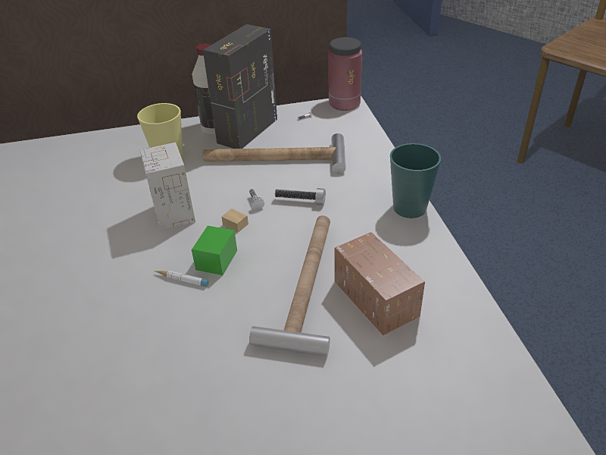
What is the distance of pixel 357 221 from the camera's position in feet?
3.353

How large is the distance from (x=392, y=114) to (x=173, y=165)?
1.796m

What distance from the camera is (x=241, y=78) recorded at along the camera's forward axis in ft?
3.732

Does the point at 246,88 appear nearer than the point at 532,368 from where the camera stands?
No

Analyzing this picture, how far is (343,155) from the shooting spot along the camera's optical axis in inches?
45.15

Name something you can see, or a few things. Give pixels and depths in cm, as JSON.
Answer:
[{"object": "marker", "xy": [184, 277], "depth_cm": 91.2}, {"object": "cup", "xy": [163, 129], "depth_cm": 111.4}, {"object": "hammer", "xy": [299, 305], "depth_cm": 83.9}]

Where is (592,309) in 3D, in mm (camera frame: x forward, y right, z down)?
(1681, 845, 238)

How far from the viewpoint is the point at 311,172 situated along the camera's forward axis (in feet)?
3.749

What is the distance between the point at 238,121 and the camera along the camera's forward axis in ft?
3.861

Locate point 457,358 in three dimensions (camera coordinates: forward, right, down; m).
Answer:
(0.789, 0.211, 0.179)

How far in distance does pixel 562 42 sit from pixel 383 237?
144.6 centimetres

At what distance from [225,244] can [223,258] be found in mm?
23

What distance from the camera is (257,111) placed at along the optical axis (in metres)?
1.224

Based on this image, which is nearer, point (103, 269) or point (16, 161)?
point (103, 269)

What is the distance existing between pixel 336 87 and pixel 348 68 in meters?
0.053

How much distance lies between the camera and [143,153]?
98.7 cm

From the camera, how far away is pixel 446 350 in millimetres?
799

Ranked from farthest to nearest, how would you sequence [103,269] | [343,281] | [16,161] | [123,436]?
1. [16,161]
2. [103,269]
3. [343,281]
4. [123,436]
